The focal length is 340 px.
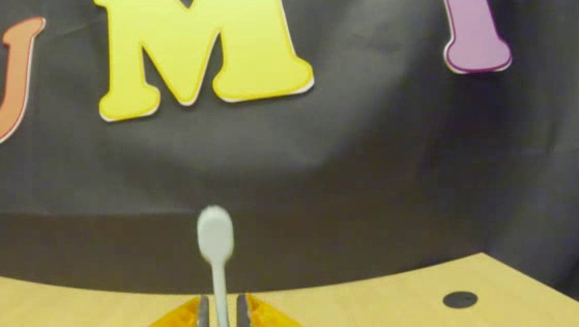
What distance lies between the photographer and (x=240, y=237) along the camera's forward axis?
0.520 metres

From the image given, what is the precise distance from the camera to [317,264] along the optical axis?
0.540 meters

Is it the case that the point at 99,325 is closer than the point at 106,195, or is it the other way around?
the point at 99,325

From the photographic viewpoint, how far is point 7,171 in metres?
0.478

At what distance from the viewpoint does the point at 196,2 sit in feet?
1.568

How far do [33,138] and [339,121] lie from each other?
0.546 meters

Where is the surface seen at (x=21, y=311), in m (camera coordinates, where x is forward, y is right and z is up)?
(0.368, -0.433, -0.297)

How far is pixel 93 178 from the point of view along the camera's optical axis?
1.614ft

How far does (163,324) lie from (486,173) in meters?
0.561

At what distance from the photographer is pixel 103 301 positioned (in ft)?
1.521

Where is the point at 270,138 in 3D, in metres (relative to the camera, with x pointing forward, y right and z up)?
(0.495, -0.027, 0.042)

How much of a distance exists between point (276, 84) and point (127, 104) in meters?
0.249

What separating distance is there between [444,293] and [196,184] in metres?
0.438

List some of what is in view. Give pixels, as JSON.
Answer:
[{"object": "toothbrush", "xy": [220, 281]}]

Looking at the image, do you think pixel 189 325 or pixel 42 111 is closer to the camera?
pixel 189 325

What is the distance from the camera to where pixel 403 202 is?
516mm

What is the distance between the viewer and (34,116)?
1.576 ft

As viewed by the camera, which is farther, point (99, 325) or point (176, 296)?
point (176, 296)
